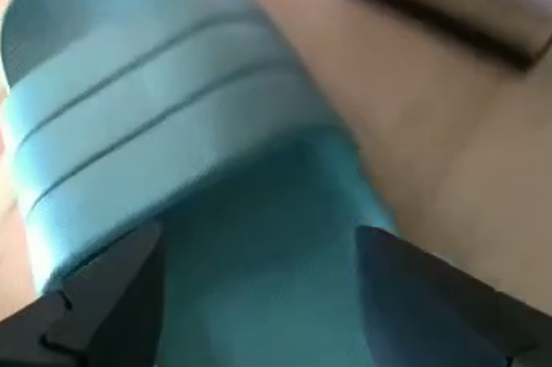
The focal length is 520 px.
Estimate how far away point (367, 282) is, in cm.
9.6
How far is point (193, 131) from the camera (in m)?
0.140
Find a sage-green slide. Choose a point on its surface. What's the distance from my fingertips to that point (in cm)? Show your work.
Where the fingertips would meet: pixel (269, 252), depth ≈ 11.0 cm
Sage-green slide: pixel (173, 126), depth ≈ 14.2 cm
Ahead = object depth - fingertip depth = 14.2 - 11.0 = 3.2 cm
Right of the fingertips ≈ -2.3 cm
Down from the fingertips ≈ -2.9 cm
Total distance = √(ahead² + right² + down²) = √(3.2² + (-2.3)² + (-2.9)²) = 4.9 cm
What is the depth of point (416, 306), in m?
0.079
